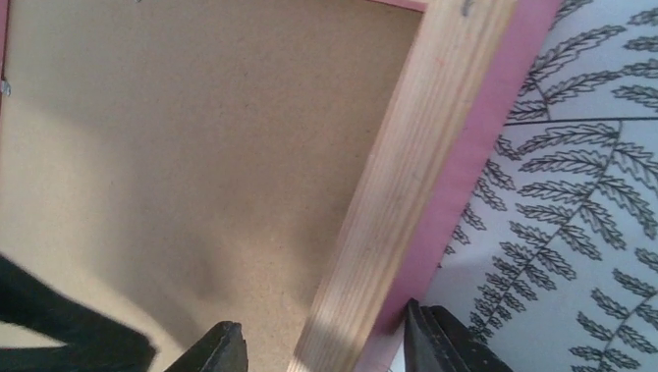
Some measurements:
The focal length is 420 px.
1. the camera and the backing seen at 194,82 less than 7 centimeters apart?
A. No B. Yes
A
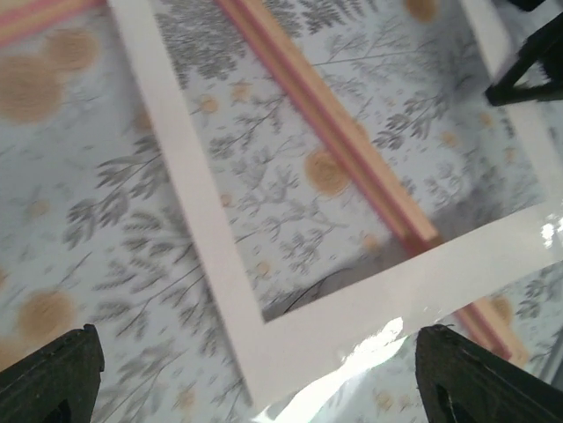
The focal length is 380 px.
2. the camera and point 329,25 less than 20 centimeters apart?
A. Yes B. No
B
